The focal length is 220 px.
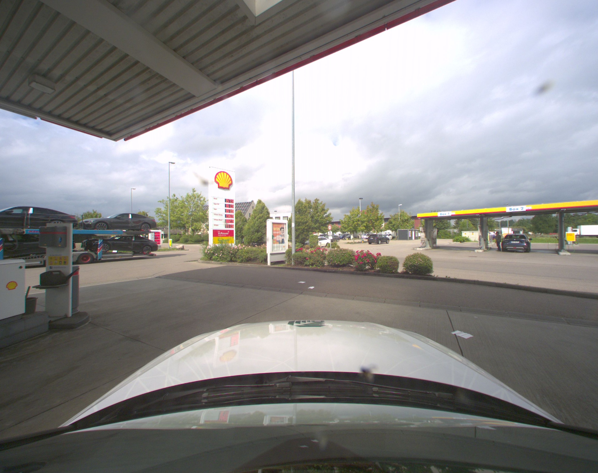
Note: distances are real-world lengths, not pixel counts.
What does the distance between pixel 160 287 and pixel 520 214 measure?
97.7 feet

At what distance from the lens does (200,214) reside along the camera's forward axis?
59880 millimetres

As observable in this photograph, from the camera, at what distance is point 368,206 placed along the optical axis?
41.9 m

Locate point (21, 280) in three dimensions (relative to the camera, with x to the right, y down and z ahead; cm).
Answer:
(-430, 69, 342)

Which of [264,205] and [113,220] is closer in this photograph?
[113,220]

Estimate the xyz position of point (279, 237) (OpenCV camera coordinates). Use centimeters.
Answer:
(-147, 14, 1367)

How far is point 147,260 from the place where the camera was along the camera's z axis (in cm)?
1752

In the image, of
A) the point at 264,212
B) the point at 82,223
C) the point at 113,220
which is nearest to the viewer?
the point at 82,223

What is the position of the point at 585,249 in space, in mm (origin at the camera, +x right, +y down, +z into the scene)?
(26531, 1283, 21030)

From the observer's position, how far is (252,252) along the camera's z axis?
46.4 feet

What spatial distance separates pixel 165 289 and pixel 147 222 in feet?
47.9

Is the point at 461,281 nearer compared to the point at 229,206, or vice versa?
the point at 461,281

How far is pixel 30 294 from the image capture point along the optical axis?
354 centimetres

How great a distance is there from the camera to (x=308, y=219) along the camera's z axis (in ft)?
88.8

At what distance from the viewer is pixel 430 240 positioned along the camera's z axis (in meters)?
24.7

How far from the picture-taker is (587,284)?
297 inches

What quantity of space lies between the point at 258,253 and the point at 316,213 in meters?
18.5

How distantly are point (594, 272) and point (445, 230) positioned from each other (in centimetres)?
6903

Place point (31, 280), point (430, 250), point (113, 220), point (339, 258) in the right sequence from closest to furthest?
point (31, 280)
point (339, 258)
point (113, 220)
point (430, 250)

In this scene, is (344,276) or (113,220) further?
(113,220)

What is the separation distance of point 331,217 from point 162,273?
25.3m

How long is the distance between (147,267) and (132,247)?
19.5 feet

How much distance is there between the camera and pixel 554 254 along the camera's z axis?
16307 mm
